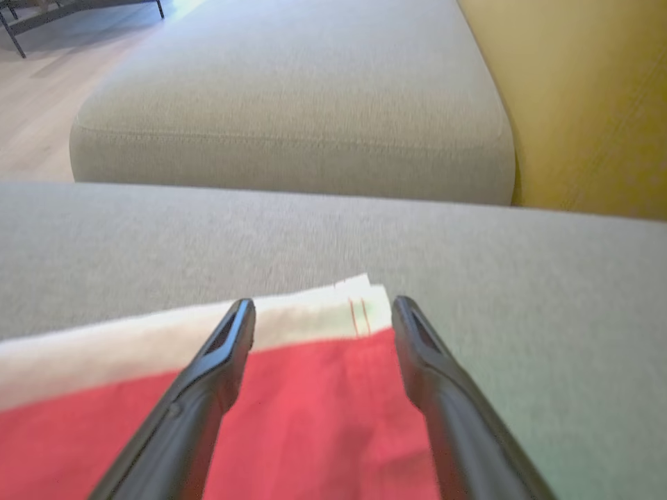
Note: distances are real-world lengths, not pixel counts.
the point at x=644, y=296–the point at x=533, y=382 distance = 87 millimetres.
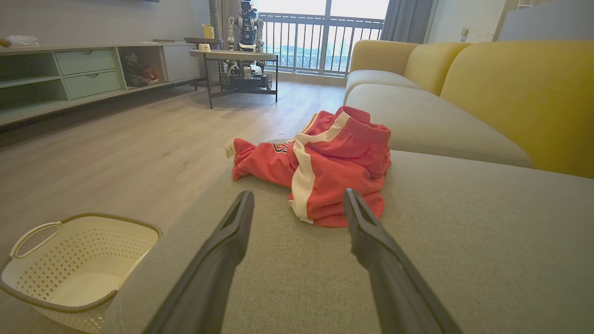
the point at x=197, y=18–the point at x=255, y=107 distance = 1868 millimetres.
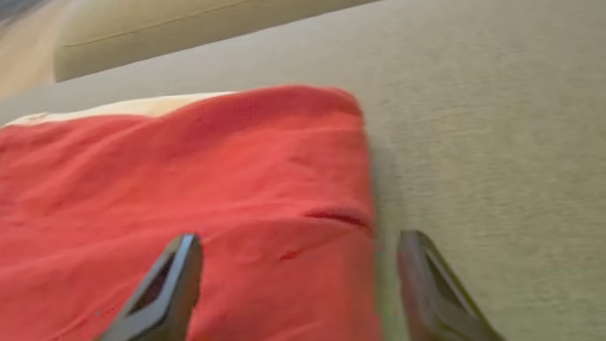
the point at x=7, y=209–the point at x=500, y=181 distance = 172 millimetres.
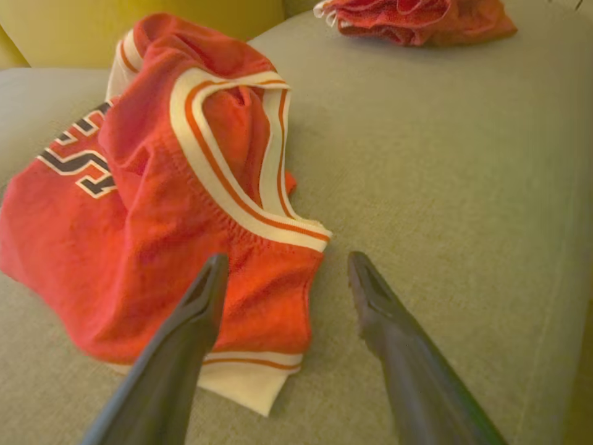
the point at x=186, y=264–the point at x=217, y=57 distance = 144 millimetres.
